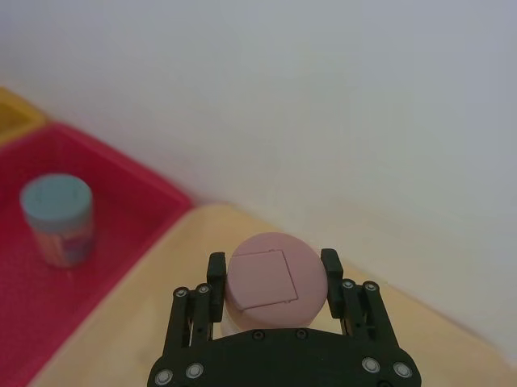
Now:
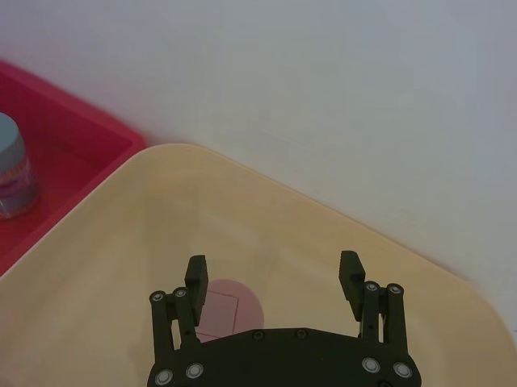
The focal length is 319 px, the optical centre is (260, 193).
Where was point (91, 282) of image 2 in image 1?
[138, 330]
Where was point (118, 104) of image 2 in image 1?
[169, 168]
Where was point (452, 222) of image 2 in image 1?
[472, 286]
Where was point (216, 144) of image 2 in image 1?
[254, 206]
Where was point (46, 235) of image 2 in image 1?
[114, 289]
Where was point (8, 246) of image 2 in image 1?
[68, 293]
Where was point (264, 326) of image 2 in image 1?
hidden
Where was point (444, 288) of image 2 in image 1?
[467, 348]
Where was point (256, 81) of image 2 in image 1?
[295, 158]
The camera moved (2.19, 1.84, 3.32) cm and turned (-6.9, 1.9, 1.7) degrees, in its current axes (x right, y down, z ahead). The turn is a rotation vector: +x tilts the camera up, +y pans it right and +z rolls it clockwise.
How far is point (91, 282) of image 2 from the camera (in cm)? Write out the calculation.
In image 1: (138, 330)
Lens distortion: small
With the camera's turn undone = (138, 330) rotated by (6.9, -1.9, -1.7) degrees = (135, 291)
Shift in x = 135 - 91 = 44 px
Pixels from centre = 135 - 260 = -125 px
Depth = (focal length * move right - pixels from centre * move ahead) / shift = (319 * 2.19 - (-125) * 3.32) / 44 = (698.61 - (-415)) / 44 = 1113.61 / 44 = 25.3 cm
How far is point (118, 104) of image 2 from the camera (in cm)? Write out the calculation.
In image 1: (169, 168)
Lens distortion: small
With the camera's turn undone = (169, 168) rotated by (6.9, -1.9, -1.7) degrees = (155, 131)
Shift in x = 155 - 118 = 37 px
Pixels from centre = 155 - 260 = -105 px
Depth = (focal length * move right - pixels from centre * move ahead) / shift = (319 * 2.19 - (-105) * 3.32) / 37 = (698.61 - (-348.6)) / 37 = 1047.21 / 37 = 28.3 cm
